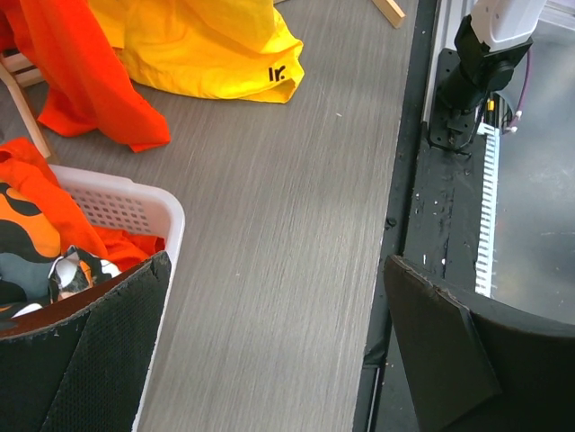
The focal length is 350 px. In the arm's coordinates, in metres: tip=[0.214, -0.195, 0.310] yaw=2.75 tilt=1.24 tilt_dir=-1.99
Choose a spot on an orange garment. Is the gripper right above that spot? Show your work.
Orange garment: at (92, 94)
Going straight down, the gripper lands at: (261, 321)
Offset right in the image ≈ -0.169 m
Offset up in the image ≈ 0.192 m
Image right, in the arm's axes = (cos(yaw), sin(yaw)) = (cos(2.75), sin(2.75)) = (-0.924, 0.382)
Image up, in the arm's axes = (-sin(yaw), cos(yaw)) = (-0.382, -0.924)
Move = offset right × image right + offset up × image up = -0.169 × (-0.924, 0.382) + 0.192 × (-0.382, -0.924) = (0.083, -0.242) m
New position = tip + move = (0.214, -0.195) + (0.083, -0.242) = (0.297, -0.437) m
Distance to move = √(0.083² + (-0.242)²) = 0.256 m
Lined up (within 0.02 m)? 0.256 ≥ 0.02, so no
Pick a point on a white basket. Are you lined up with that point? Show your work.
White basket: at (112, 202)
Going straight down, the gripper lands at: (261, 321)
Offset right in the image ≈ -0.161 m
Offset up in the image ≈ 0.111 m
Image right, in the arm's axes = (cos(yaw), sin(yaw)) = (cos(2.75), sin(2.75)) = (-0.924, 0.382)
Image up, in the arm's axes = (-sin(yaw), cos(yaw)) = (-0.382, -0.924)
Move = offset right × image right + offset up × image up = -0.161 × (-0.924, 0.382) + 0.111 × (-0.382, -0.924) = (0.106, -0.164) m
New position = tip + move = (0.214, -0.195) + (0.106, -0.164) = (0.320, -0.359) m
Distance to move = √(0.106² + (-0.164)²) = 0.195 m
Lined up (within 0.02 m)? 0.195 ≥ 0.02, so no
